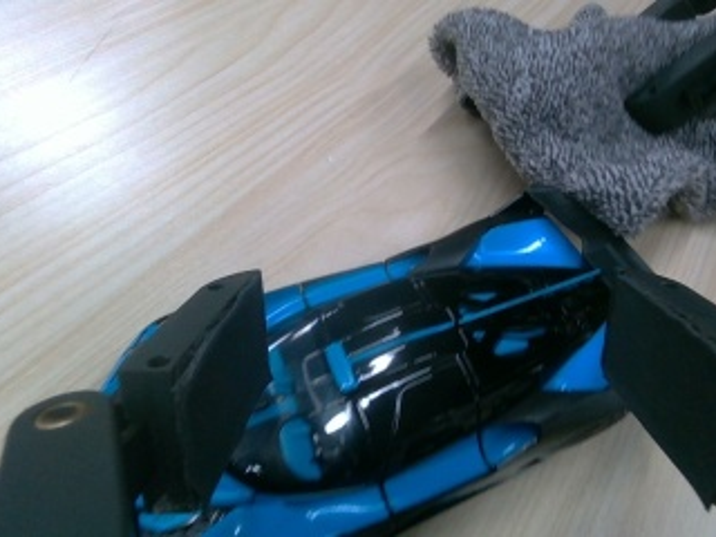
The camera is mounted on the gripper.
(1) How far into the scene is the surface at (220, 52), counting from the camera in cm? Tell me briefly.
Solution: Approximately 23.3cm.
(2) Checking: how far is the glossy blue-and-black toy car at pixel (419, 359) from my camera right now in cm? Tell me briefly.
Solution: Looks like 11.3cm.
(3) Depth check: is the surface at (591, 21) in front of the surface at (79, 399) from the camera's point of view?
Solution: no
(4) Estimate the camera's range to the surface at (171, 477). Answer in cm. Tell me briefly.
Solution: Around 6.9cm.
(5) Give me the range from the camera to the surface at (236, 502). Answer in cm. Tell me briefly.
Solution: Estimated at 10.2cm.
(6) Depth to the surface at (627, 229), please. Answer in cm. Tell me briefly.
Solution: Estimated at 15.5cm.
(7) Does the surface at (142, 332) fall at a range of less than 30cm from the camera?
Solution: yes
